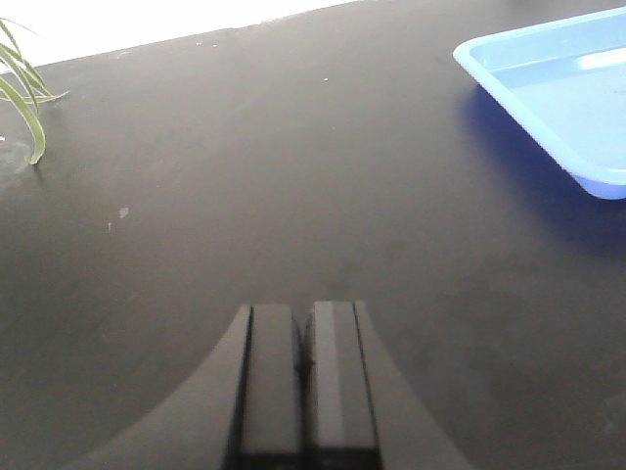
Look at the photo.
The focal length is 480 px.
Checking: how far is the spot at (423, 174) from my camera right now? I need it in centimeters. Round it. About 37 centimeters.
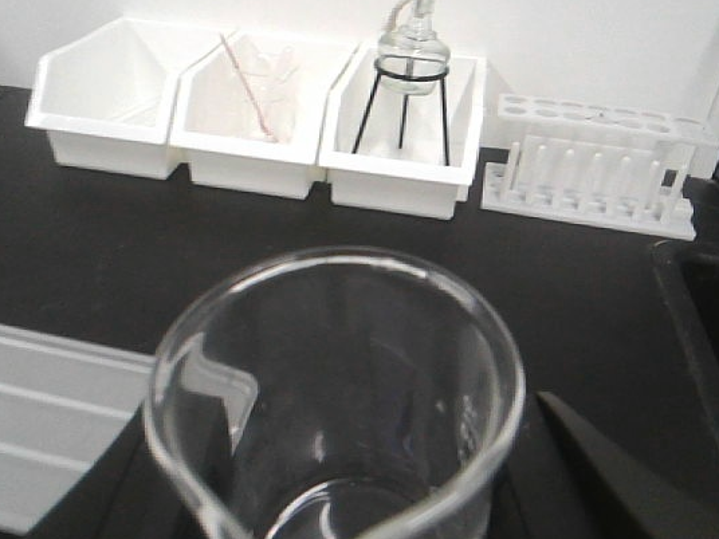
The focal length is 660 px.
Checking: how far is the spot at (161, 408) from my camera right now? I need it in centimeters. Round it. About 9 centimeters.
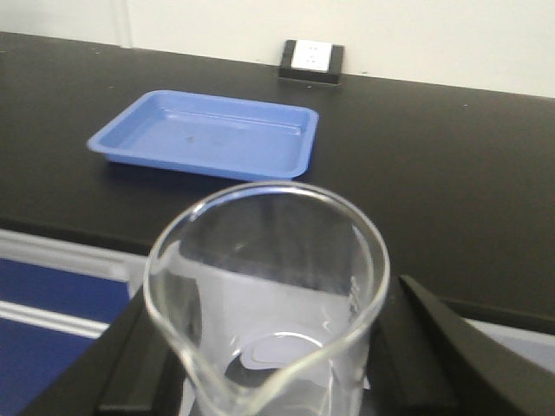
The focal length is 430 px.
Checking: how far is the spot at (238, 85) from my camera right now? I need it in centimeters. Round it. About 98 centimeters.
